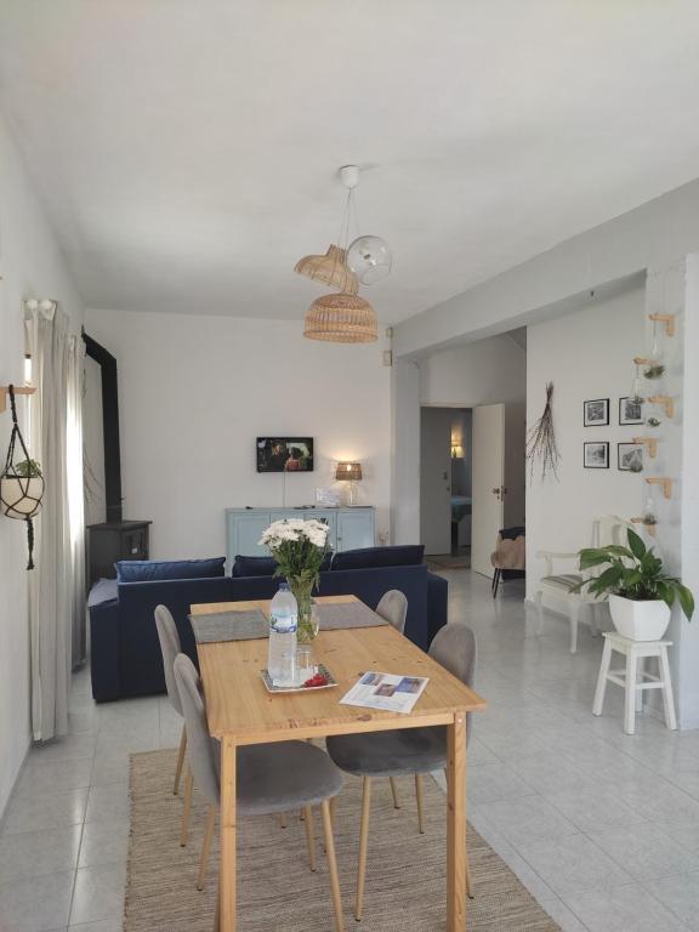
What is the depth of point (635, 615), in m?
3.801
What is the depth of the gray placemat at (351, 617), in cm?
332.4
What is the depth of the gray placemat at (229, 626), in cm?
310.7
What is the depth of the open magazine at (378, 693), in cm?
229.4
